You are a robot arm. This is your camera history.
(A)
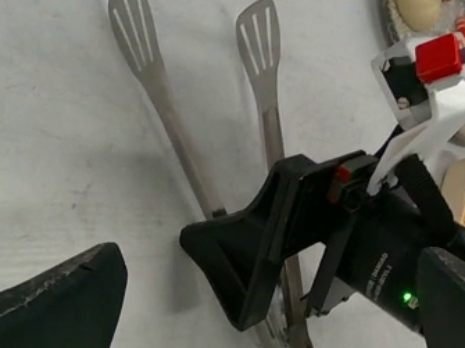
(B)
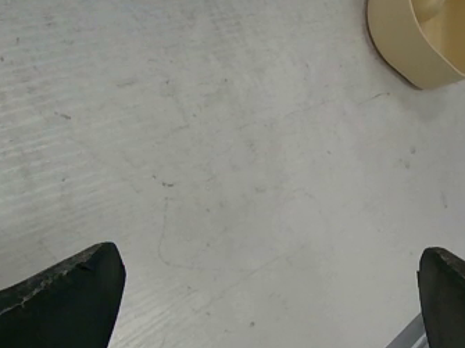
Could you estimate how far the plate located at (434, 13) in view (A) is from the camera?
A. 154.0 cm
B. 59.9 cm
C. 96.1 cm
B.
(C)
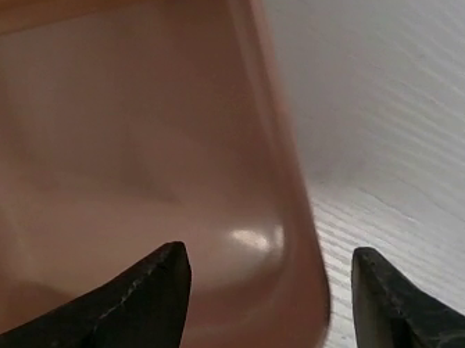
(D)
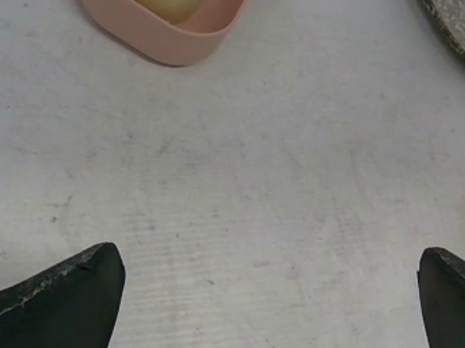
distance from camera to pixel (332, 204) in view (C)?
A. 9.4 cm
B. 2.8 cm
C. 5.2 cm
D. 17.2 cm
D.
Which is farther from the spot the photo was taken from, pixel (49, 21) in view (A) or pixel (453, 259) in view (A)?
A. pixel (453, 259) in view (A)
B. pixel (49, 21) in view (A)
B.
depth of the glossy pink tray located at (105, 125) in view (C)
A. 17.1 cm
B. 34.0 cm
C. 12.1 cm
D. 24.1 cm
A.
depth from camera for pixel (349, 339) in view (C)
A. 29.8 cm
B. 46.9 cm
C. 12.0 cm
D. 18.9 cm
D.
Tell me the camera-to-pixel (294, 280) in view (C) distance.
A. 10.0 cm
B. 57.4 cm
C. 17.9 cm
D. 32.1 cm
C.
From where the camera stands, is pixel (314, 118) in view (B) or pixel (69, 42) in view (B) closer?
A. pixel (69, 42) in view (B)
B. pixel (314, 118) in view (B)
A.
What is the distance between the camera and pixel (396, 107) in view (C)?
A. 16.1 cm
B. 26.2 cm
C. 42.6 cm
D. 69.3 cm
A.
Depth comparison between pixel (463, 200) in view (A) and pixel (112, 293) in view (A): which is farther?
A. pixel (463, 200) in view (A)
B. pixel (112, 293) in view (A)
A.
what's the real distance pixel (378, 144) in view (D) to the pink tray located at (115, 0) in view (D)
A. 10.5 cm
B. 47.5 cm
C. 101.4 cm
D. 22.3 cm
D.
